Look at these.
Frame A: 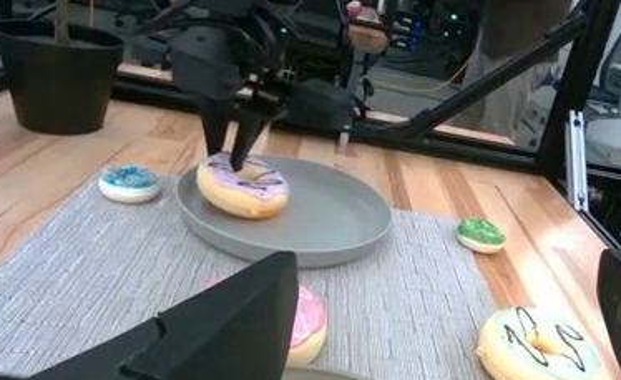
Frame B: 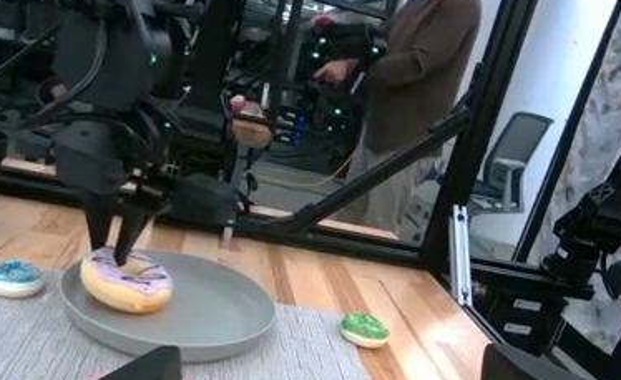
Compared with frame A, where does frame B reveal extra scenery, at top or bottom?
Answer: top
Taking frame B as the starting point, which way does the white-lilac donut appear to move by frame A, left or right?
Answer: right
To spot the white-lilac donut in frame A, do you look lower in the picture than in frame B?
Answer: no
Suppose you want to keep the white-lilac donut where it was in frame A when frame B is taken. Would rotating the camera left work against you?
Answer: no
